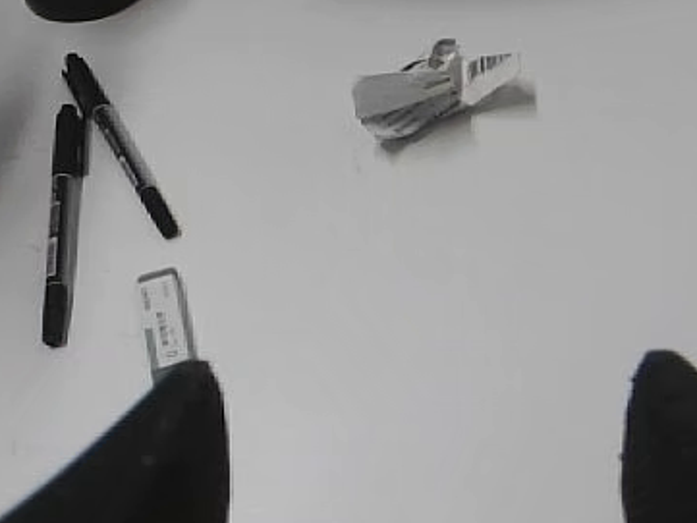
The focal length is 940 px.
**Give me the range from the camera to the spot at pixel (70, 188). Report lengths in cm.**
I'd say 44.4 cm.

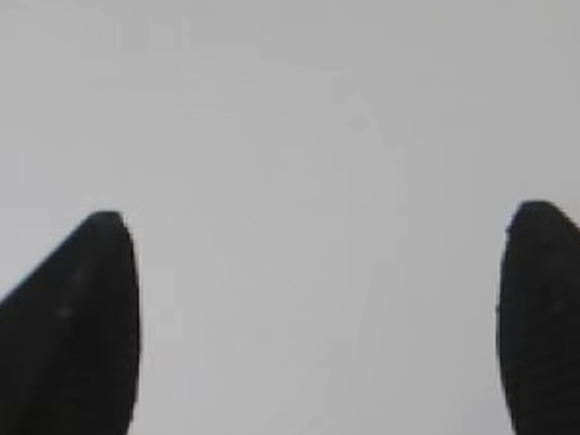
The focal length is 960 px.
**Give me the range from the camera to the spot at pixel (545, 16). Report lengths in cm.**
I'd say 41.6 cm.

